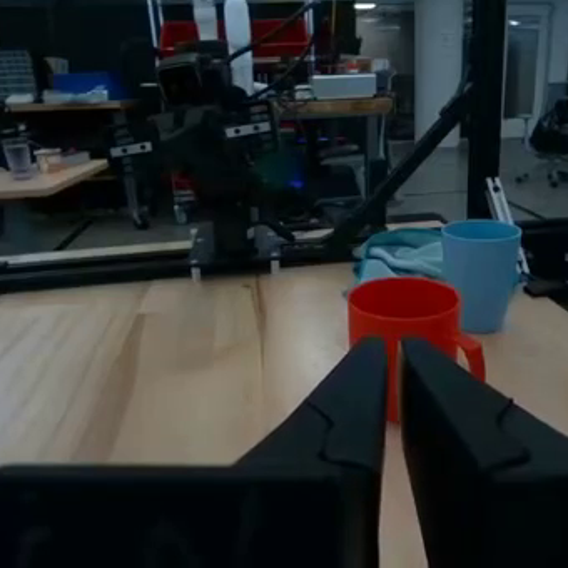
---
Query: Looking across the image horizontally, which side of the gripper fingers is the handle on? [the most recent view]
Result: Right.
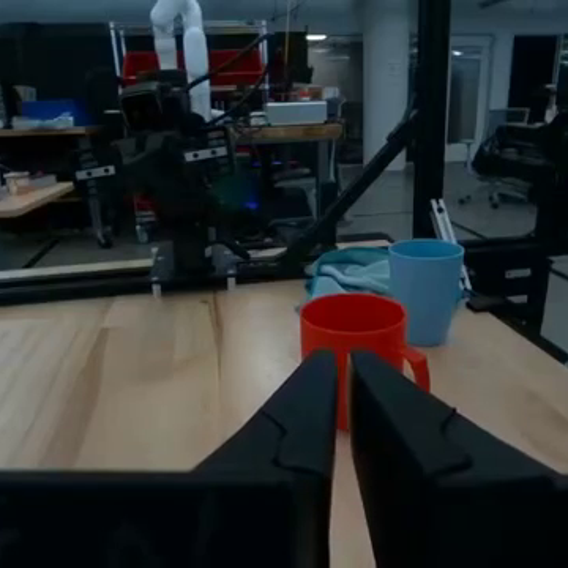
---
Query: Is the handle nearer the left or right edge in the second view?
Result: Right.
